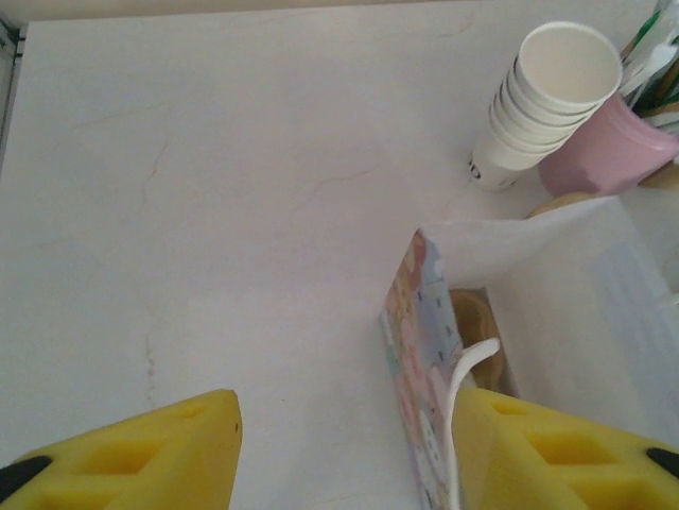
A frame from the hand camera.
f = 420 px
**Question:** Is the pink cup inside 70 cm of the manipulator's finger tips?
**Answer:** yes

